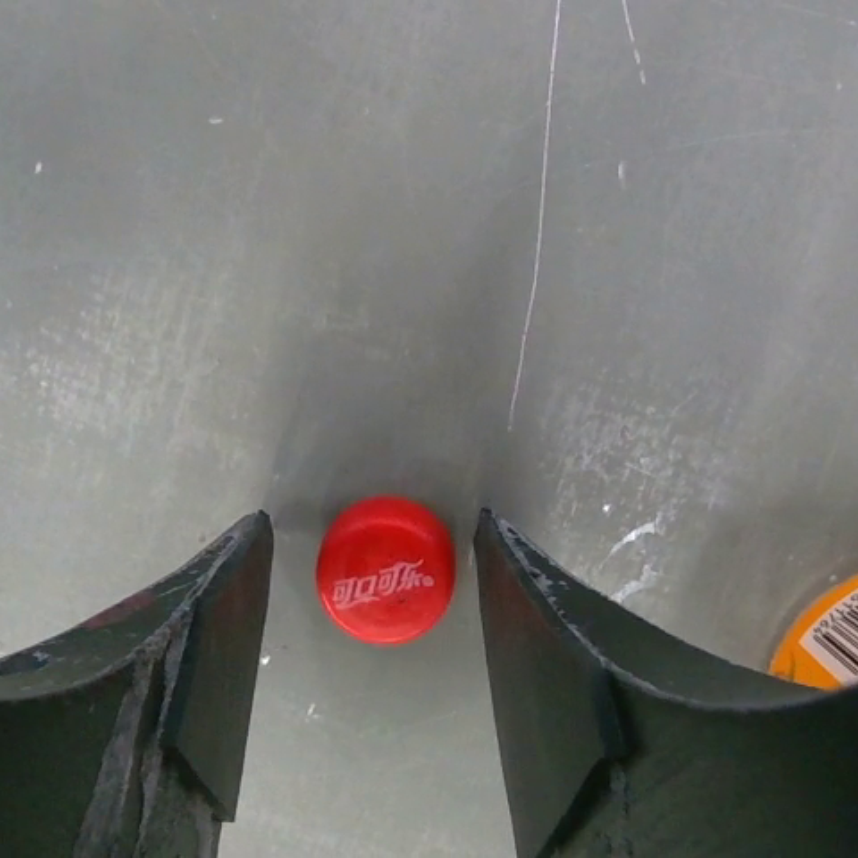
What is the Euclidean distance from the gripper fingertips to the red cap (cm)?
0.9
